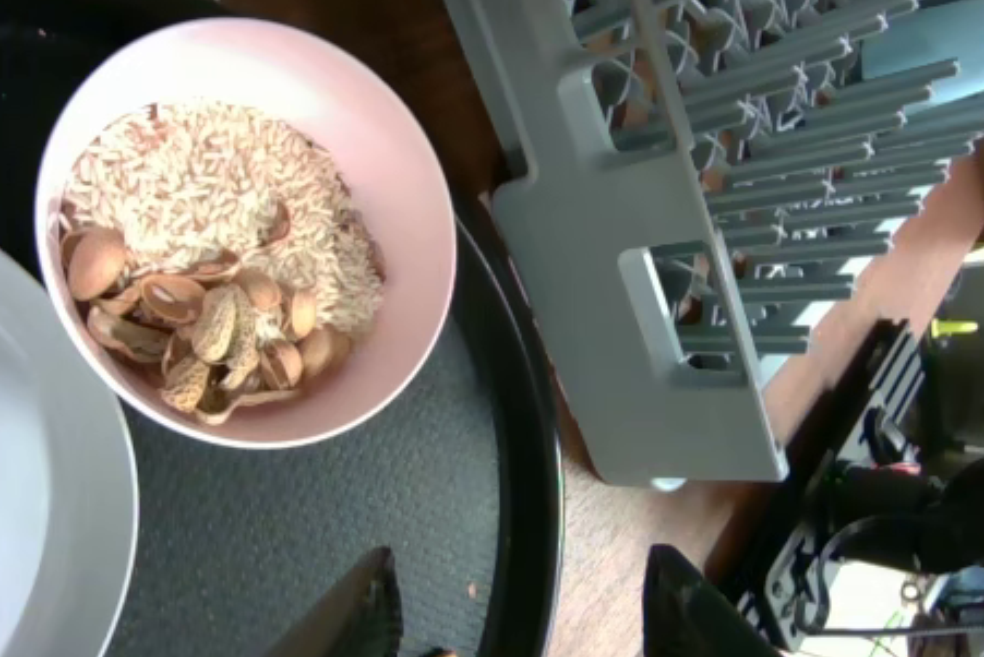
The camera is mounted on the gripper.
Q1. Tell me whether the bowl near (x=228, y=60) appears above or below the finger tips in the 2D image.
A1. above

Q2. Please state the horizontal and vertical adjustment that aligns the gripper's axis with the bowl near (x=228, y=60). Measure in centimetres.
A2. left 8.8; up 5.3

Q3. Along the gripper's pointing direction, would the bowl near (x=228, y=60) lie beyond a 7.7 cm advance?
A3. yep

